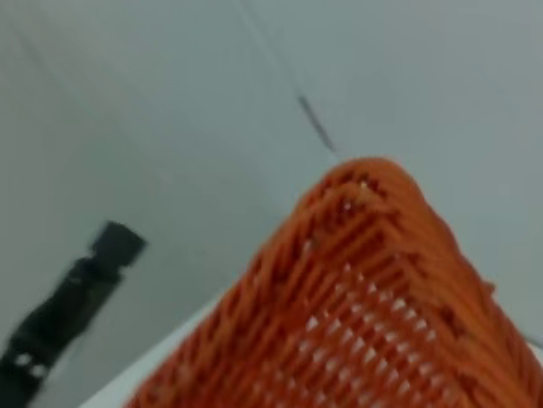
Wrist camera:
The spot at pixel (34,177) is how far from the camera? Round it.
It's 118 cm away.
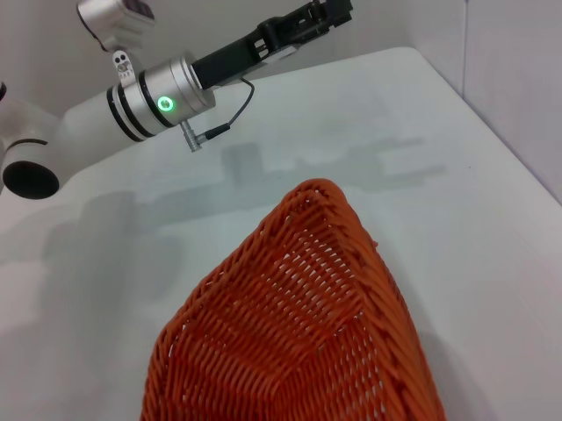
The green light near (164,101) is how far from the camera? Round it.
It's 55 cm away.
